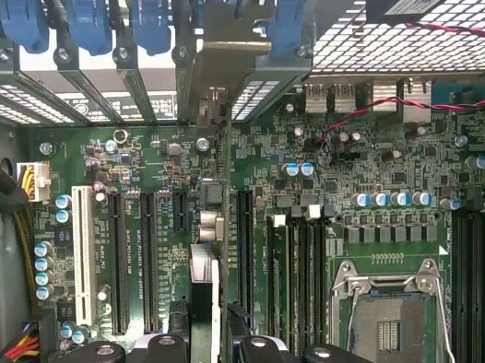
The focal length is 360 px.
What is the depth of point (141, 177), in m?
0.234
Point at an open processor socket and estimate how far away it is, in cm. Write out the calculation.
Position in the image: (393, 325)
Edges: (331, 326), (445, 325)
Span in pixels = √((445 - 331)² + (326 - 325)²) = 114 px
Actual span ≈ 7.8 cm
Depth = focal length · actual span / span in pixels = 360 · 7.8 / 114 = 24.6 cm
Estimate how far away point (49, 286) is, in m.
0.230
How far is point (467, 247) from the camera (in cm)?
23.8
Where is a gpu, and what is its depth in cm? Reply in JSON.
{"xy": [207, 297], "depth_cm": 13.9}
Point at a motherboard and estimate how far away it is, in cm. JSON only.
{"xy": [337, 159], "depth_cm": 23.5}
